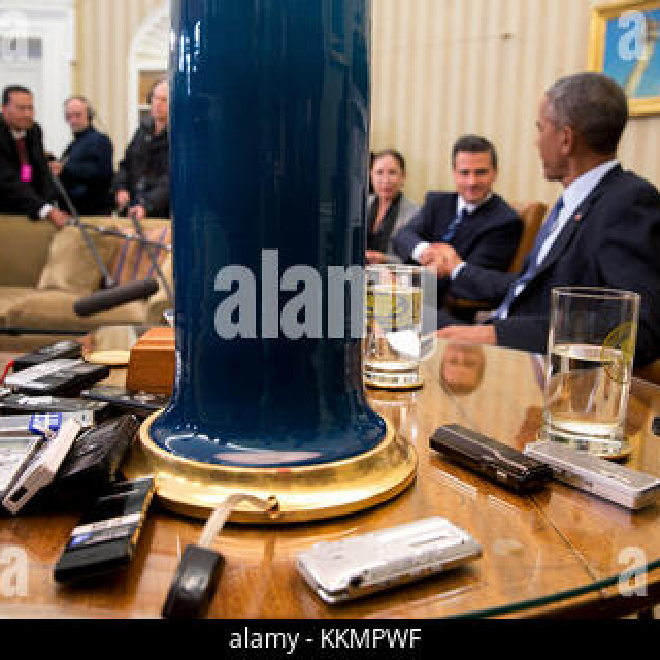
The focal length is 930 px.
1. How wide should I open the fingers to get around the glass of water seen at x=590, y=368, in cm?
6.0 cm.
2. What's the biggest dimension of the glass of water seen at x=590, y=368, in cm?
11.9 cm.
3. Guess the length of the recording device seen at x=384, y=557. [cm]
9.2 cm.
4. Okay, the glass of water seen at x=590, y=368 versus the recording device seen at x=384, y=557: which one's closer to the camera?
The recording device.
5. Calculate the distance from the recording device seen at x=384, y=557 to the glass of water seen at x=590, y=368. [cm]
25.7 cm.
